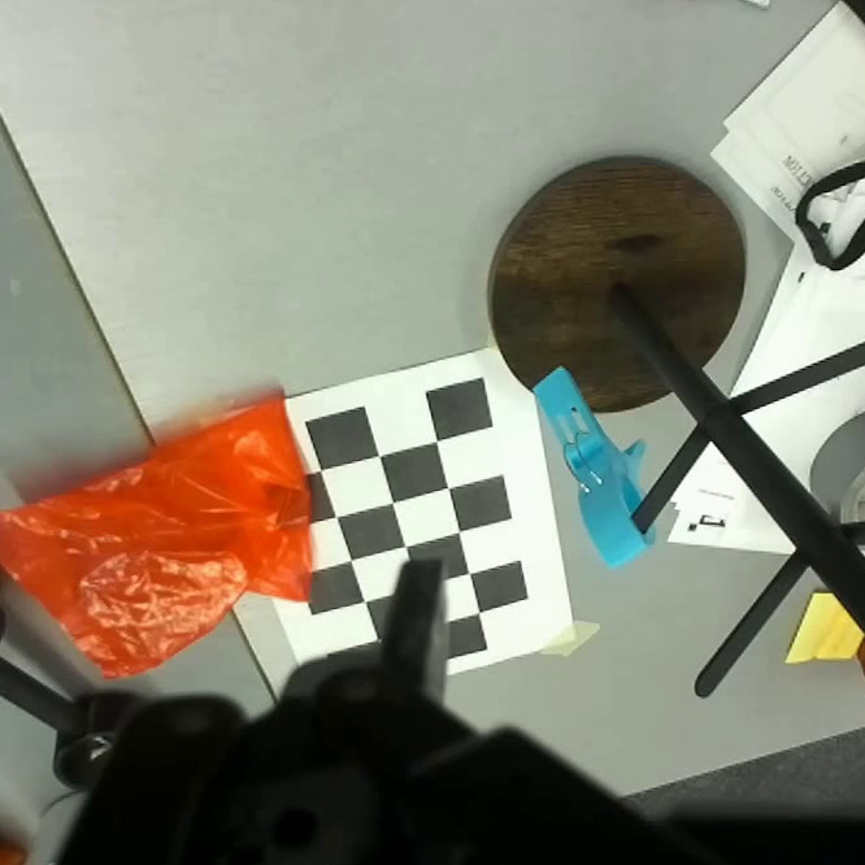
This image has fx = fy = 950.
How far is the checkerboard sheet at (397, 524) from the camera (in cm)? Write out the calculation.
True span ≈ 17.8 cm
Edges: (309, 541), (552, 496)
Apparent span = √((552 − 309)² + (541 − 496)²) = 247 px
Depth = focal length × true span ÷ apparent span = 950 × 17.8 ÷ 247 = 68.5 cm
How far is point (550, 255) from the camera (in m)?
0.578
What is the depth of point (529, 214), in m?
0.563
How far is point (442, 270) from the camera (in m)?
0.588
